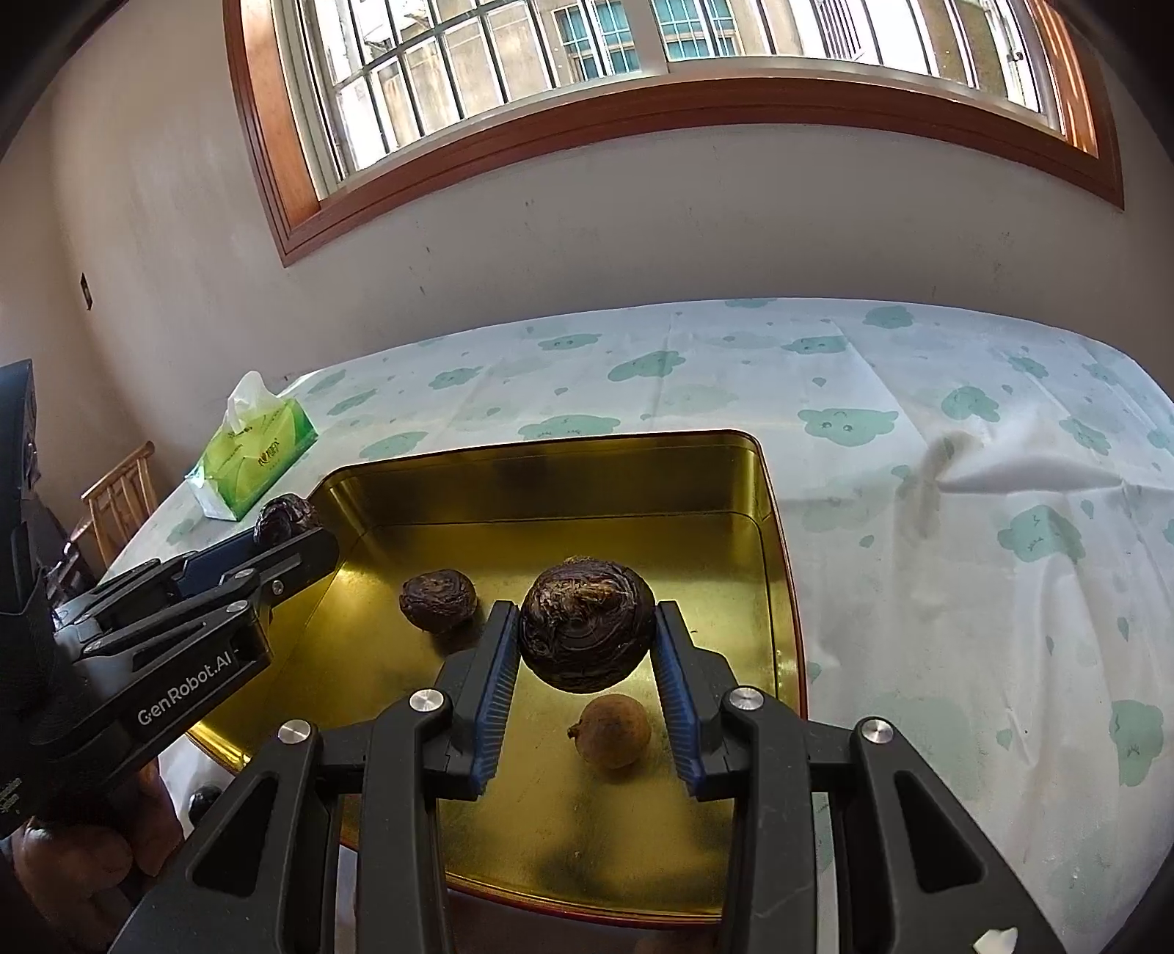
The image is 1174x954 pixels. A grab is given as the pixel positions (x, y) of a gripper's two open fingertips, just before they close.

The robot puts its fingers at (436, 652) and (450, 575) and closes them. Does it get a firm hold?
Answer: Yes

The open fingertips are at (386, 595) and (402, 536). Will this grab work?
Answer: No

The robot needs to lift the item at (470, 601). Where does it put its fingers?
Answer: [[399, 645], [495, 578]]

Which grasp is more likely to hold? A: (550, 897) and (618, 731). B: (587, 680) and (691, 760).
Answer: B

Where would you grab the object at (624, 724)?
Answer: [[550, 768], [678, 708]]

